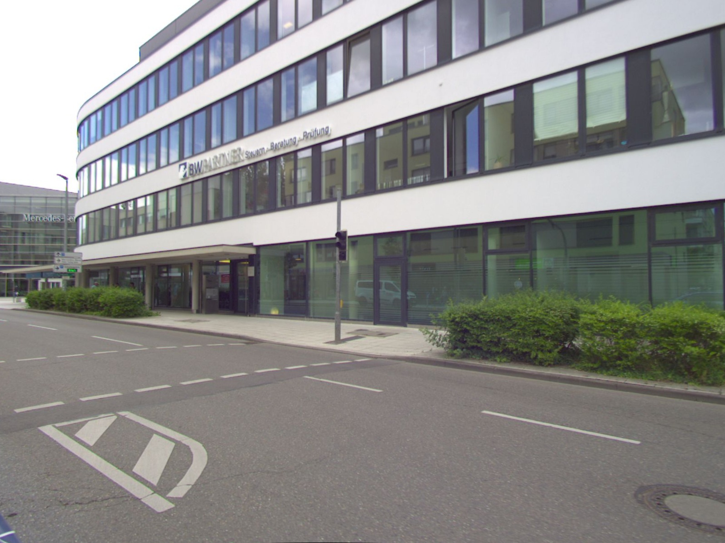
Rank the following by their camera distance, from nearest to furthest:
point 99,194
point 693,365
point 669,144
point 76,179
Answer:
point 693,365 → point 669,144 → point 99,194 → point 76,179

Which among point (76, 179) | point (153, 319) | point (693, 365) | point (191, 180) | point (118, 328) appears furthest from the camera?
point (76, 179)

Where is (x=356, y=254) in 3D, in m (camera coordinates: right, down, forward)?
(-0.68, -1.65, 45.57)

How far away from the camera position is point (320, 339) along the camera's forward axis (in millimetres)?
12713

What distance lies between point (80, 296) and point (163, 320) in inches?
313

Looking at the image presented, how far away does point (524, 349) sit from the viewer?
9134 mm

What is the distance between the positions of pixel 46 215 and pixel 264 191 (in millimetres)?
65667

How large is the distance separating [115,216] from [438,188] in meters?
27.1

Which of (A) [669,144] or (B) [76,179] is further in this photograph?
(B) [76,179]

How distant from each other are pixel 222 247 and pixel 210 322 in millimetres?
3235

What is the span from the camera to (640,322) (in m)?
8.00

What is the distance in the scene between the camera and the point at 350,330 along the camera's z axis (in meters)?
14.6

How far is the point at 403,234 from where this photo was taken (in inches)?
607

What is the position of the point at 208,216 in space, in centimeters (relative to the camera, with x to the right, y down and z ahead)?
(-806, -277, 2296)

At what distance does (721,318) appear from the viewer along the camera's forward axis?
7459 millimetres

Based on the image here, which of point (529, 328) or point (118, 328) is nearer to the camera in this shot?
point (529, 328)

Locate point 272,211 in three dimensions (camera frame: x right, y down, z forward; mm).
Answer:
(-3966, -2544, 19393)

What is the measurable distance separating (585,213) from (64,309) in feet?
86.4

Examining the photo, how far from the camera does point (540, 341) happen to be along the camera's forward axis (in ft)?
29.6

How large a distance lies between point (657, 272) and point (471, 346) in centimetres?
502

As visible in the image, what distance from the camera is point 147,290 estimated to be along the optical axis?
88.2 ft

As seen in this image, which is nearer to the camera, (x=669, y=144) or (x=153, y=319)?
(x=669, y=144)

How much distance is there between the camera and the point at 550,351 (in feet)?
28.9
